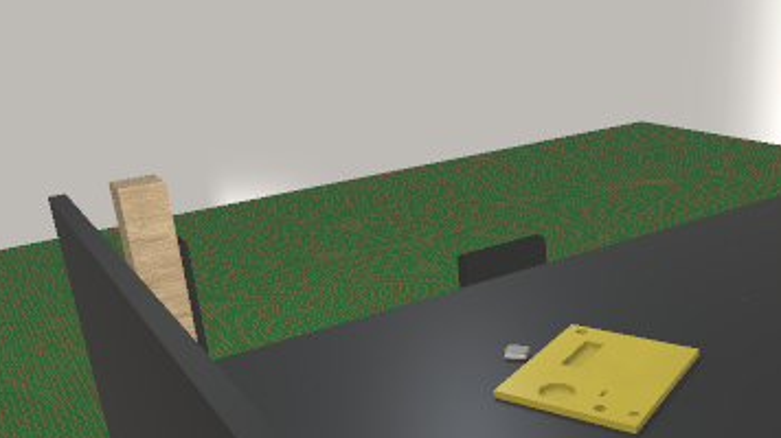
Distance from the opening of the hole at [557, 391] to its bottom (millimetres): 8 mm
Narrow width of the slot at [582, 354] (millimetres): 26 mm
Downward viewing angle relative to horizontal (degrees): 16°
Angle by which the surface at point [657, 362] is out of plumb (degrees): 90°
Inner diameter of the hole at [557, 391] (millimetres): 45 mm
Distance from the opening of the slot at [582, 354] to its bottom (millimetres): 8 mm
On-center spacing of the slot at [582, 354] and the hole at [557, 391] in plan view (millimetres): 106 mm
